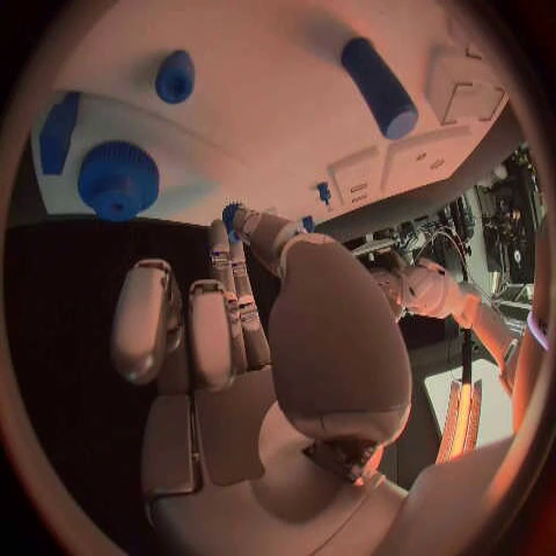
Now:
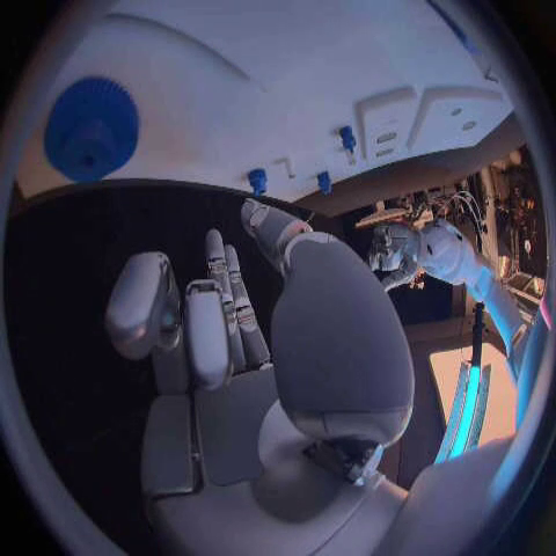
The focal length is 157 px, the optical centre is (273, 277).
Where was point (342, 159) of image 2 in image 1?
[322, 207]
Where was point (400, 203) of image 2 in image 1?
[388, 234]
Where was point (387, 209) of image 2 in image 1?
[376, 240]
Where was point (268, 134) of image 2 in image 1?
[258, 192]
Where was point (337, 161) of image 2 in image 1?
[318, 209]
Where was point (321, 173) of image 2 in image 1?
[305, 217]
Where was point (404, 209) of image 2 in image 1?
[392, 239]
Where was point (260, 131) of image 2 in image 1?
[252, 190]
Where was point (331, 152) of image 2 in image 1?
[312, 202]
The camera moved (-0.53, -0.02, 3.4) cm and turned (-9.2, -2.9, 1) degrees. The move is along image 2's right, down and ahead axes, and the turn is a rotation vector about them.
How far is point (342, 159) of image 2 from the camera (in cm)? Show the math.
In image 1: (322, 207)
Lens distortion: too large to triangulate
Depth by eye ≈ 17.6 cm
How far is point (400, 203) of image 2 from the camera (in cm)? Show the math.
In image 1: (388, 234)
Lens distortion: too large to triangulate
Depth by eye ≈ 118.1 cm
